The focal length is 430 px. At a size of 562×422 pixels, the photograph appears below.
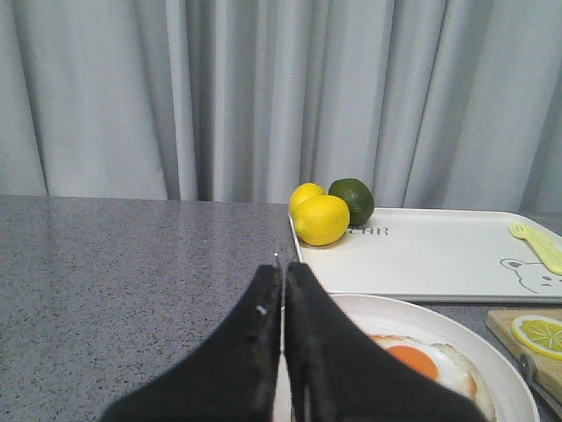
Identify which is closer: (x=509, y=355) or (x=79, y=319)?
(x=509, y=355)

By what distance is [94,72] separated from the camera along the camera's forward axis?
2.208ft

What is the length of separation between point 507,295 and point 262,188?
0.443 metres

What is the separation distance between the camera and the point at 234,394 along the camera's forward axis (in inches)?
2.38

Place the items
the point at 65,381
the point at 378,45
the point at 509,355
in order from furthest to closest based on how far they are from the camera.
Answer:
the point at 378,45 → the point at 509,355 → the point at 65,381

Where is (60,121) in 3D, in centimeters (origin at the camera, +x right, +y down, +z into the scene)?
(-36.8, -11.6, 72.1)

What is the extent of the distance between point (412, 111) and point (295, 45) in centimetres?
22.1

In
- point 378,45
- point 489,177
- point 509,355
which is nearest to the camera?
point 509,355

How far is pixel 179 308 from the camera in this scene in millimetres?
423

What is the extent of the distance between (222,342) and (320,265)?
44.7 centimetres

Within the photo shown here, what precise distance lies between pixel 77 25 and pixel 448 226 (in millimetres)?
641

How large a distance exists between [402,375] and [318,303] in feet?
0.097

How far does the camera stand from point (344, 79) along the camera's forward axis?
0.702 meters

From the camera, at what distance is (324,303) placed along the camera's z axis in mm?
93

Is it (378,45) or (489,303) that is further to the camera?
(378,45)

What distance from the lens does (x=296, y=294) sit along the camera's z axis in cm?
10.1

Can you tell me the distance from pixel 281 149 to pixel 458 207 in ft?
1.144

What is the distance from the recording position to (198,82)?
72.0cm

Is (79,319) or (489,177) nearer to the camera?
(79,319)

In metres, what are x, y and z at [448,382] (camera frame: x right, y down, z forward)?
(0.116, 0.133, 0.303)

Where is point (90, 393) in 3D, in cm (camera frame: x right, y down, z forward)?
(-13.7, 14.5, 31.3)

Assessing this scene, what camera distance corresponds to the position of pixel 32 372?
1.082ft

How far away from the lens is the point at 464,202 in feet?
2.593
